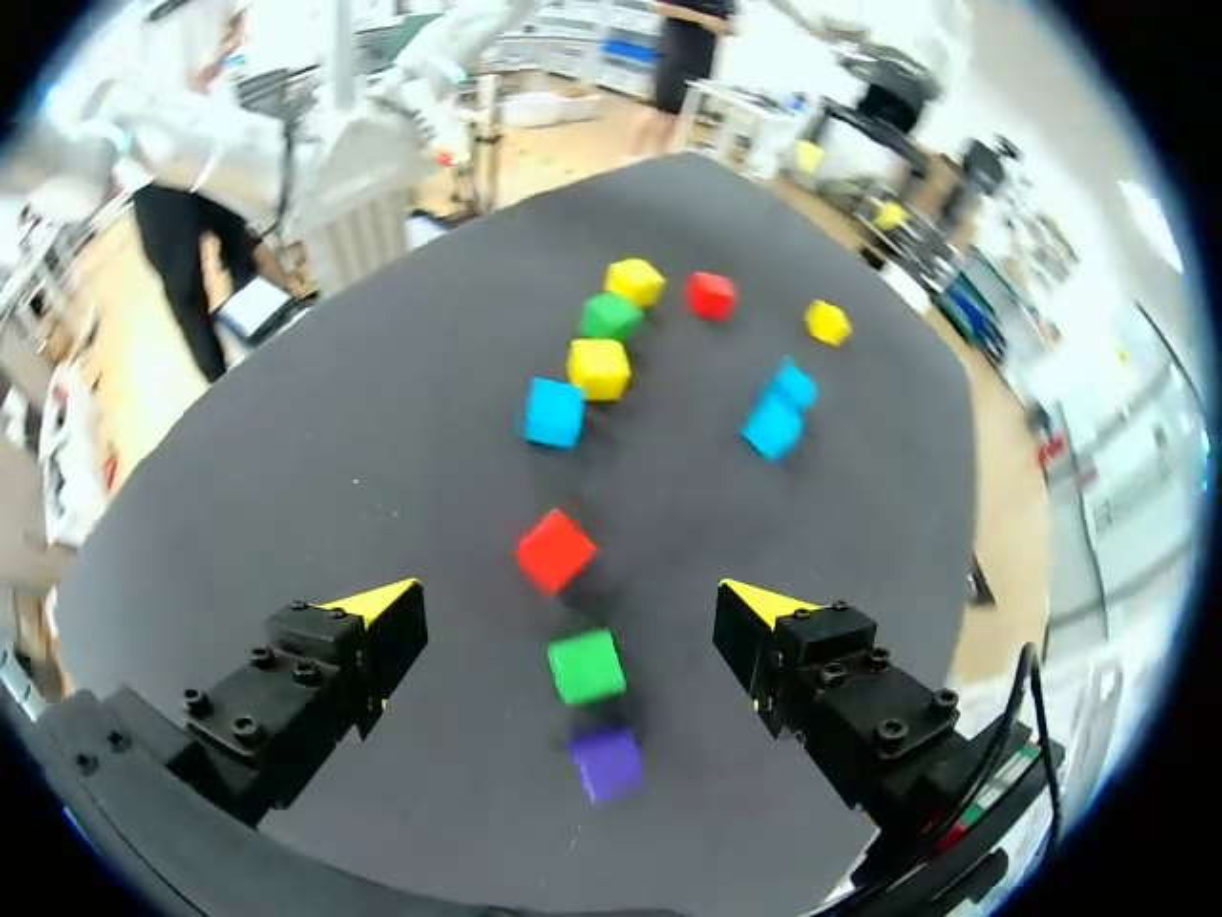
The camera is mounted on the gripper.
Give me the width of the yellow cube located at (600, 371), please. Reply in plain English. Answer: From the image, the width of the yellow cube located at (600, 371) is estimated at 0.040 metres.
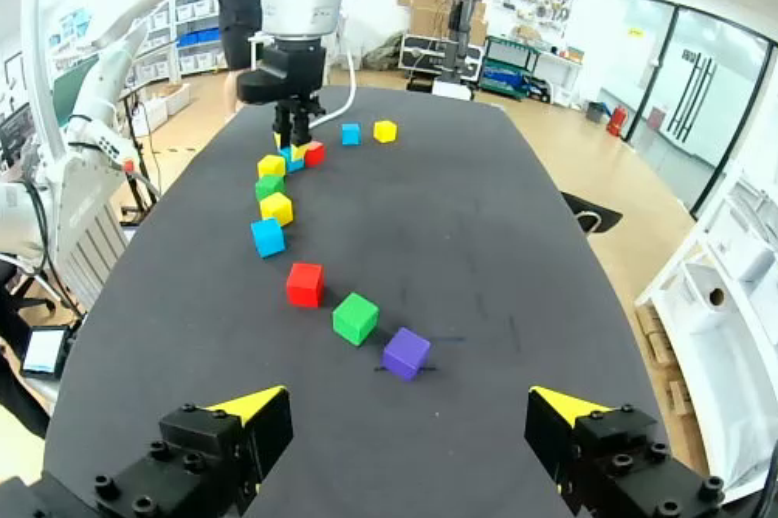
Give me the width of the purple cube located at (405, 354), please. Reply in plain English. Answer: From the image, the width of the purple cube located at (405, 354) is estimated at 0.032 metres.
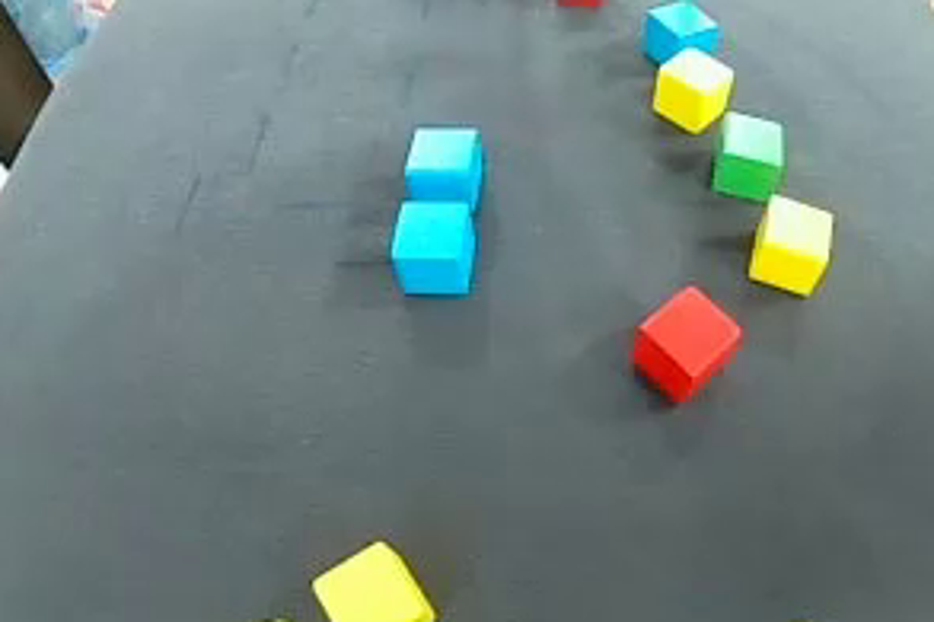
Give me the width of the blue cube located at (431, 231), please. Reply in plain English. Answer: From the image, the width of the blue cube located at (431, 231) is estimated at 0.034 metres.
